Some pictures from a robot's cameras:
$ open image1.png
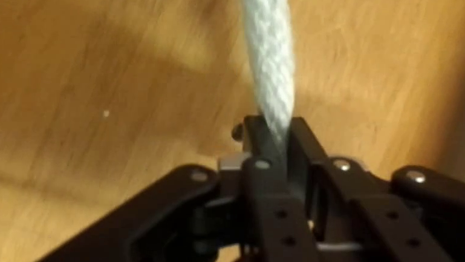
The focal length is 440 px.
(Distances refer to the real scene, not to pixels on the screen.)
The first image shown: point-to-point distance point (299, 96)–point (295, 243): 0.139 m
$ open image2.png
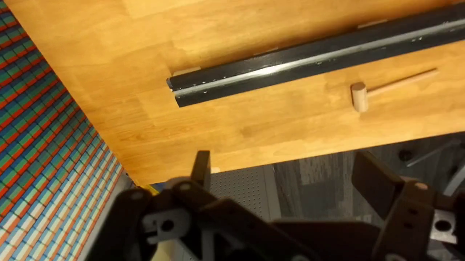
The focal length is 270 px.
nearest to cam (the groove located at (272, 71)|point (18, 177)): the groove located at (272, 71)
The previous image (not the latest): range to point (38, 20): 0.186 m
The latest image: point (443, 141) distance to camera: 1.693 m
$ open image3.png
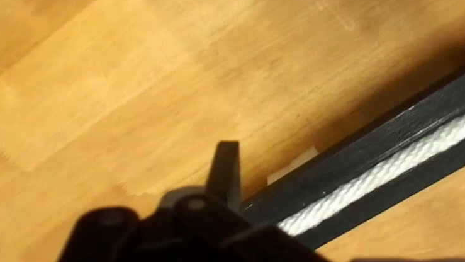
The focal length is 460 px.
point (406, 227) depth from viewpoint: 0.433 m
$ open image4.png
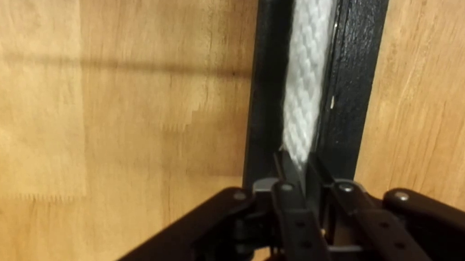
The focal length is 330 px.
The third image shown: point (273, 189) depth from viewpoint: 0.358 m
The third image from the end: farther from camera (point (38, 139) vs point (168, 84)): point (38, 139)
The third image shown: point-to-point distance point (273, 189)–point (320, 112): 0.079 m
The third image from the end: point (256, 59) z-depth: 0.504 m
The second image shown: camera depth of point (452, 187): 1.797 m
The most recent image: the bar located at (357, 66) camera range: 0.184 m
